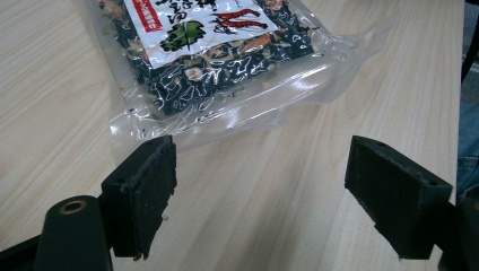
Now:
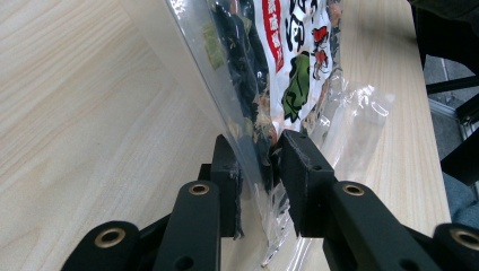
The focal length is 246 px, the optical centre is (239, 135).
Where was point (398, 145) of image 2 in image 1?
[415, 49]
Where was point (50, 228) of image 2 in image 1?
[111, 83]
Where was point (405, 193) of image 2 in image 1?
[413, 86]
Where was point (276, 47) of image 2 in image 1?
moved
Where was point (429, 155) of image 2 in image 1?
[451, 58]
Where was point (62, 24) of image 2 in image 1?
out of view
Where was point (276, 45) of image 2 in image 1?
moved
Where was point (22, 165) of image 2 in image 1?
[95, 48]
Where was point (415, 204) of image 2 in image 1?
[422, 95]
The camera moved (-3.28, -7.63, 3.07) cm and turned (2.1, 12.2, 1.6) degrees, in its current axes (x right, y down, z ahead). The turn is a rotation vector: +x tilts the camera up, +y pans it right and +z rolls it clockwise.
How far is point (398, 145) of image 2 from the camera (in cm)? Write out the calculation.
In image 1: (415, 49)
Lens distortion: small
Without the rotation = (415, 49) rotated by (-2.1, -12.2, -1.6) degrees = (342, 64)
Parallax in y = 64 - 145 = -81 px
Pixels from centre = 64 - 135 = -71 px
Depth = (focal length × move down - pixels from centre × move ahead) / parallax = (246 × (-7.63) - (-71) × 3.07) / (-81) = (-1876.98 - (-217.97)) / (-81) = -1659.01 / (-81) = 20.5 cm
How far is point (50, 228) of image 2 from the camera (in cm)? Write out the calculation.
In image 1: (111, 83)
Lens distortion: small
Without the rotation = (111, 83) rotated by (-2.1, -12.2, -1.6) degrees = (35, 90)
Parallax in y = 90 - 228 = -138 px
Pixels from centre = 90 - 135 = -45 px
Depth = (focal length × move down - pixels from centre × move ahead) / parallax = (246 × (-7.63) - (-45) × 3.07) / (-138) = (-1876.98 - (-138.15)) / (-138) = -1738.83 / (-138) = 12.6 cm
